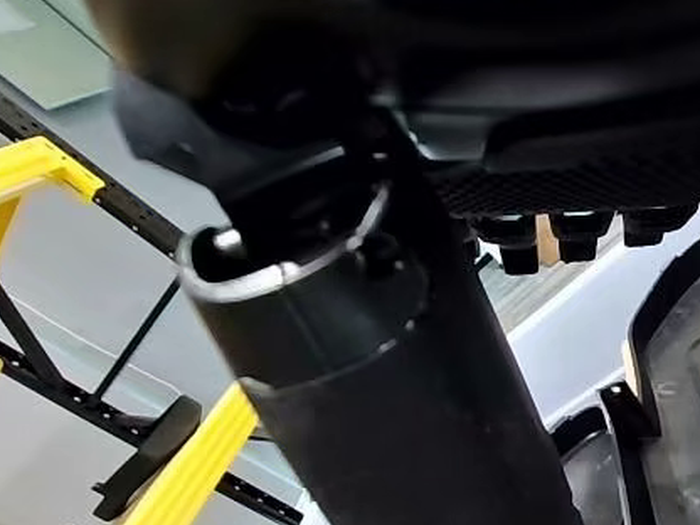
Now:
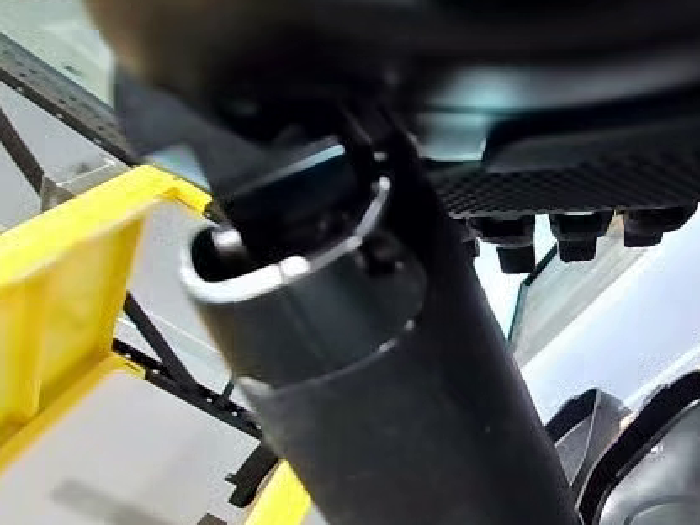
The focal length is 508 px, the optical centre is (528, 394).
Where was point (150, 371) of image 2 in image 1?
[9, 362]
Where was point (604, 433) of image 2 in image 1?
hidden
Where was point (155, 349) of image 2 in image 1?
[17, 338]
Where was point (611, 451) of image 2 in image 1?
hidden
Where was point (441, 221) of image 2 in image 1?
on the gripper
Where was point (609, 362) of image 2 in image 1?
hidden
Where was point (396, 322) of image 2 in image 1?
on the gripper
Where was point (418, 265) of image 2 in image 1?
on the gripper
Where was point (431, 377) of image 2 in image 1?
on the gripper
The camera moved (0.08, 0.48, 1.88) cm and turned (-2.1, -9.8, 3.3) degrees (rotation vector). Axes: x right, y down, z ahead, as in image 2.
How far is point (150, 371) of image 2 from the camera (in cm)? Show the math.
Match in image 1: (9, 362)
Lens distortion: small
Without the rotation = (9, 362) rotated by (2.1, 9.8, -3.3) degrees = (159, 373)
Parallax in x = 159 - 150 = 9 px, too small to triangulate
Estimated depth ≈ 105.1 cm
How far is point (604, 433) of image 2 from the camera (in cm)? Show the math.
Match in image 1: hidden, so can't triangulate
Estimated depth ≈ 43.2 cm
